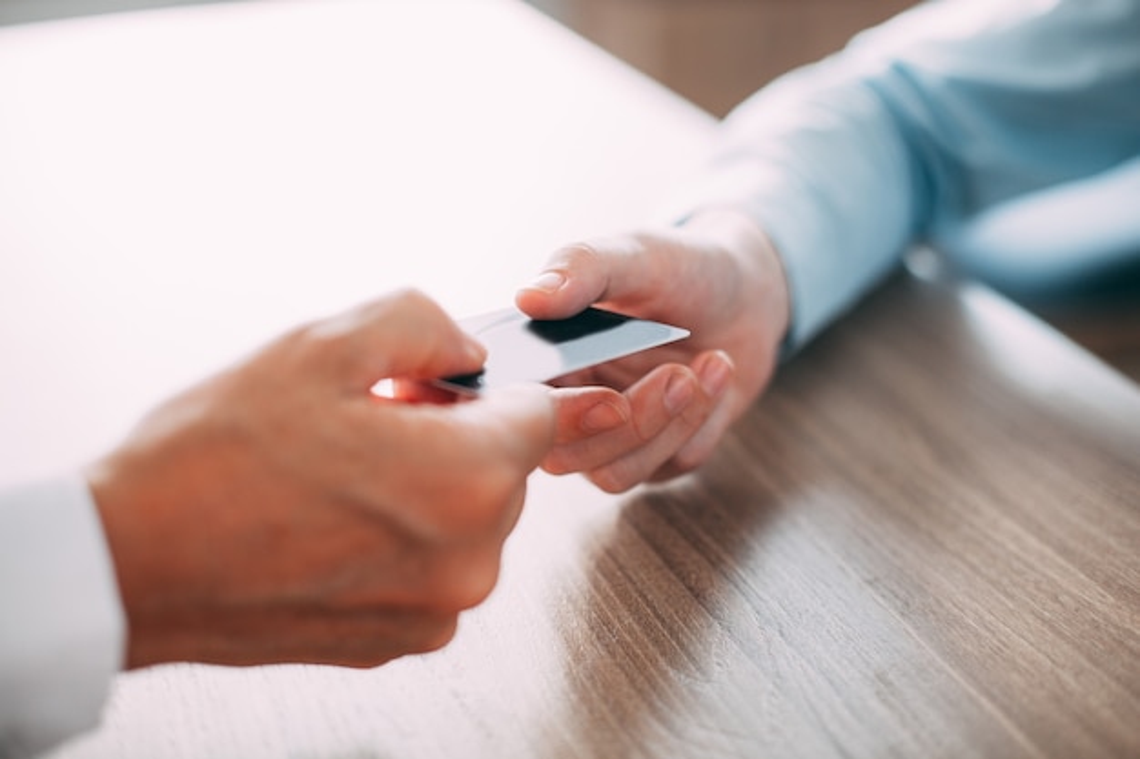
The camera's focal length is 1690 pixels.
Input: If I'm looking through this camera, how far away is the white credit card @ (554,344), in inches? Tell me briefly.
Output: I'd say 18.7 inches.
